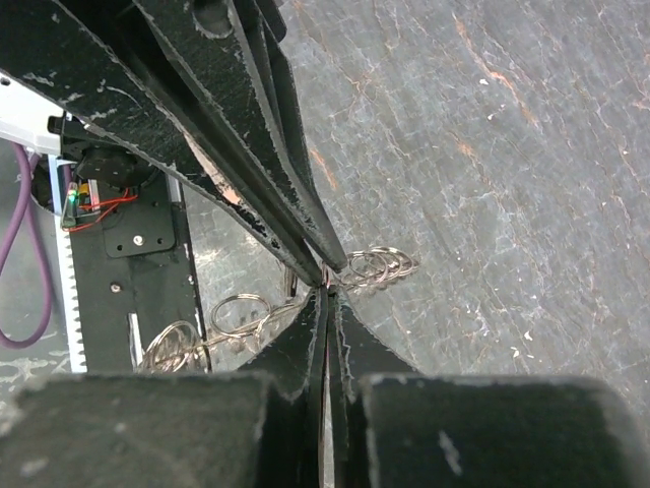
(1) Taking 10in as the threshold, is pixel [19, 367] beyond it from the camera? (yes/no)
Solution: Yes
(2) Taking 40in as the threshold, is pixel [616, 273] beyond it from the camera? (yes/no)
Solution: No
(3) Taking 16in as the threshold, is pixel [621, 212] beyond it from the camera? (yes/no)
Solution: Yes
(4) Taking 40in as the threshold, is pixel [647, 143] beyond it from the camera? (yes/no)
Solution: No
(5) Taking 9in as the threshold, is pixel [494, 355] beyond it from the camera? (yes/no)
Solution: Yes
